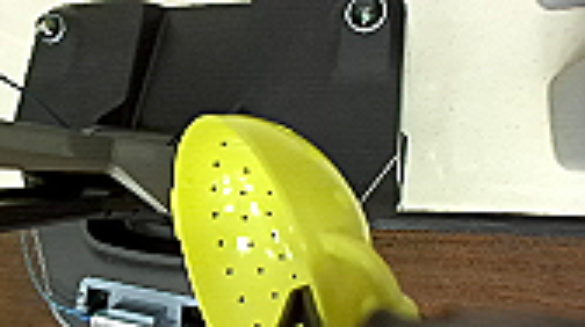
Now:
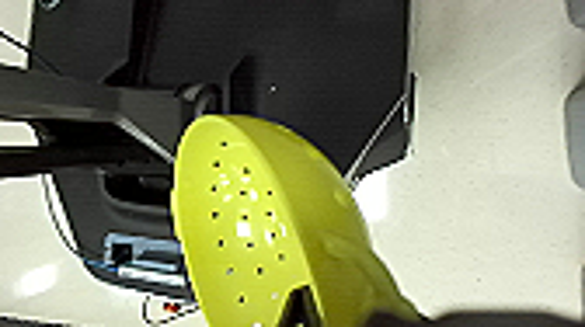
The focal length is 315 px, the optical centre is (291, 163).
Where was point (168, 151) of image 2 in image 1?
[158, 200]
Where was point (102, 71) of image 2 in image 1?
[98, 109]
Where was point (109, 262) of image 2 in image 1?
[82, 309]
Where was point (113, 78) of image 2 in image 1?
[109, 116]
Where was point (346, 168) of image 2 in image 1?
hidden
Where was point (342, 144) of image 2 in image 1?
hidden
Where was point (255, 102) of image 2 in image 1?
hidden
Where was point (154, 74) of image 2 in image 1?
[151, 115]
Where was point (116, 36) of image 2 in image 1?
[116, 76]
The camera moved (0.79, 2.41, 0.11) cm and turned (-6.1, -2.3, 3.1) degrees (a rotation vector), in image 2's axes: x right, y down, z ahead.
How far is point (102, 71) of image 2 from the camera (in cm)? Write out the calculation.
Same point in image 1: (98, 109)
Lens distortion: small
Without the rotation = (98, 109) rotated by (6.1, 2.3, -3.1) degrees = (107, 86)
Parallax in y = 86 - 71 = 15 px
Pixels from centre = 86 - 163 = -77 px
Depth = (focal length * move down - pixels from centre * move ahead) / parallax = (315 * 2.41 - (-77) * 0.11) / 15 = (759.15 - (-8.47)) / 15 = 767.62 / 15 = 51.2 cm
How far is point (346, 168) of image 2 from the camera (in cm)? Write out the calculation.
Same point in image 1: hidden, so can't triangulate
Depth by eye ≈ 38.9 cm
